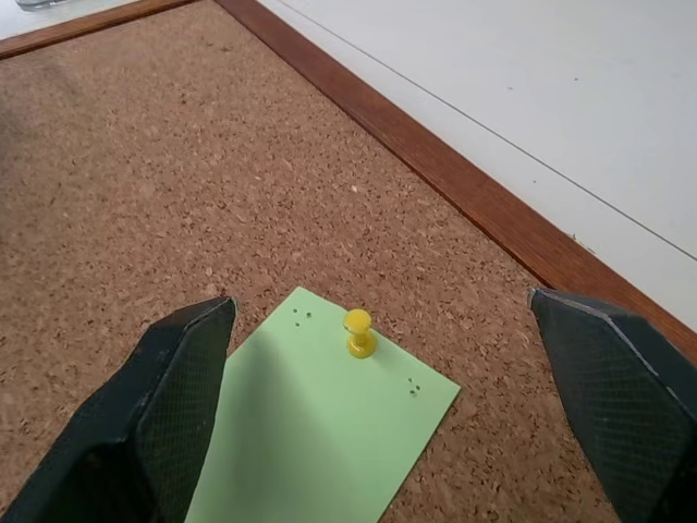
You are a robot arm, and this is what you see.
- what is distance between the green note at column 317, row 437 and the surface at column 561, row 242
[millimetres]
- Roughly 88 millimetres in a straight line.
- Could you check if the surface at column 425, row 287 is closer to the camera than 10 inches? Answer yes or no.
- yes
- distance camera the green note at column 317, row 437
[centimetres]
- Roughly 9.6 centimetres from the viewpoint.
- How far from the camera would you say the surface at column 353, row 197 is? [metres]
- That's 0.141 metres.
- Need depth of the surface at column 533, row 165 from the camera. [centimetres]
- Approximately 16.5 centimetres.
